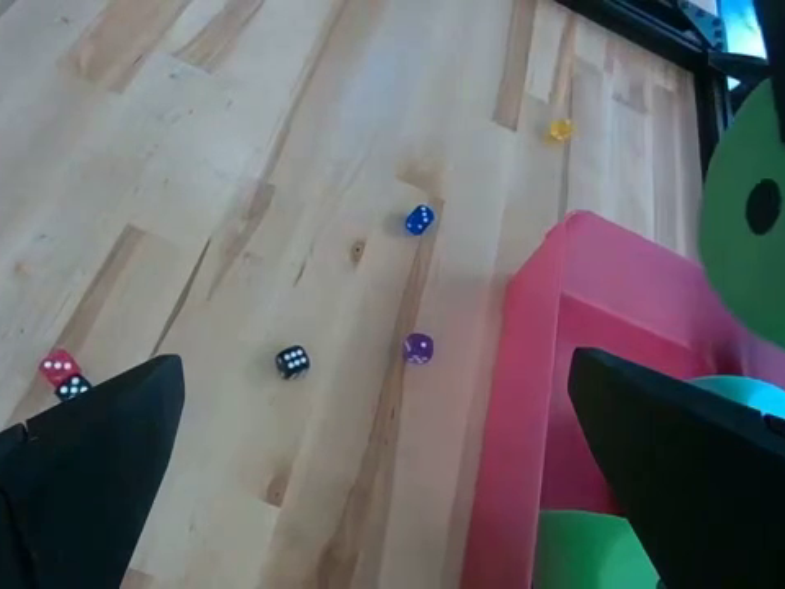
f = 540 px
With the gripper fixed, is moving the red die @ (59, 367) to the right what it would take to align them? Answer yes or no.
yes
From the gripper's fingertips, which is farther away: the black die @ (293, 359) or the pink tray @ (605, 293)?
the pink tray
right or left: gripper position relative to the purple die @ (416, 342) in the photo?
left
